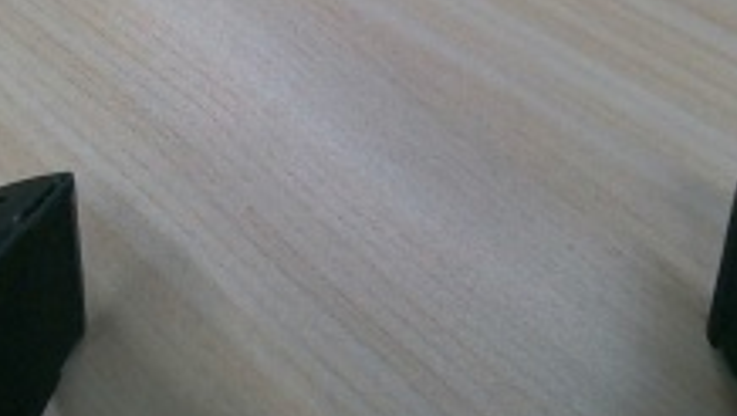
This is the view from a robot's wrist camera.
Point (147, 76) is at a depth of 11.7 centimeters.
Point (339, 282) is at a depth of 10.5 centimeters.
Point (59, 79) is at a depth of 11.6 centimeters.
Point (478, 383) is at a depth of 10.1 centimeters.
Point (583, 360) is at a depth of 10.3 centimeters.
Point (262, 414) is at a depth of 9.8 centimeters.
